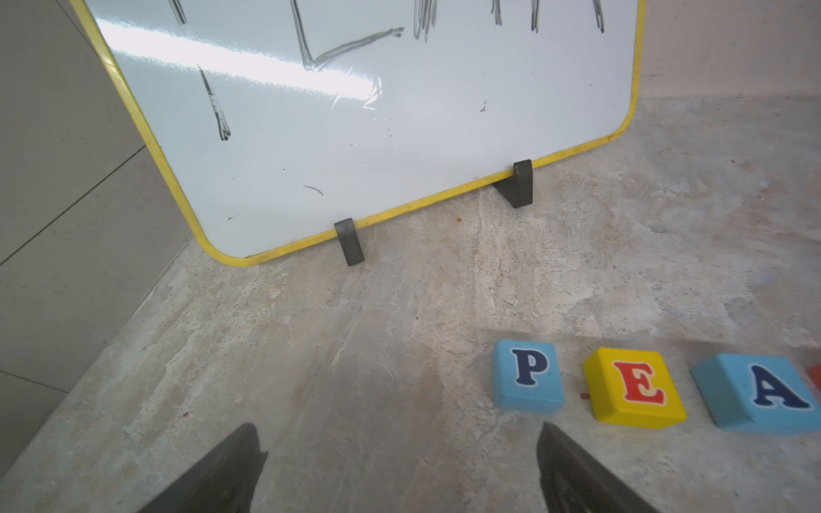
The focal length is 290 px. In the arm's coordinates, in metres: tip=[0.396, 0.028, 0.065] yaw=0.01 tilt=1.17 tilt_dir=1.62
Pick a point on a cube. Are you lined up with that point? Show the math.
Cube: at (528, 389)
Where the gripper would land if lowered straight down: (410, 461)
Gap right in the picture ≈ 0.058 m
Gap up in the picture ≈ 0.023 m
Picture right, in the arm's axes = (cos(yaw), sin(yaw)) = (cos(0.01), sin(0.01)) = (1.000, 0.010)
Picture up, in the arm's axes = (-sin(yaw), cos(yaw)) = (-0.010, 1.000)
Move = gap right × picture right + gap up × picture up = 0.058 × (1.000, 0.010) + 0.023 × (-0.010, 1.000) = (0.058, 0.024) m
New position = tip + move = (0.396, 0.028) + (0.058, 0.024) = (0.454, 0.052) m
Length of the move = √(0.058² + 0.024²) = 0.063 m
Lined up (within 0.02 m)? 0.063 ≥ 0.02, so no
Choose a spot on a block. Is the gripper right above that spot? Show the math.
Block: at (634, 396)
Where the gripper would land if lowered straight down: (410, 461)
Gap right in the picture ≈ 0.102 m
Gap up in the picture ≈ 0.018 m
Picture right, in the arm's axes = (cos(yaw), sin(yaw)) = (cos(0.01), sin(0.01)) = (1.000, 0.010)
Picture up, in the arm's axes = (-sin(yaw), cos(yaw)) = (-0.010, 1.000)
Move = gap right × picture right + gap up × picture up = 0.102 × (1.000, 0.010) + 0.018 × (-0.010, 1.000) = (0.102, 0.019) m
New position = tip + move = (0.396, 0.028) + (0.102, 0.019) = (0.498, 0.047) m
Length of the move = √(0.102² + 0.019²) = 0.104 m
Lined up (within 0.02 m)? 0.104 ≥ 0.02, so no
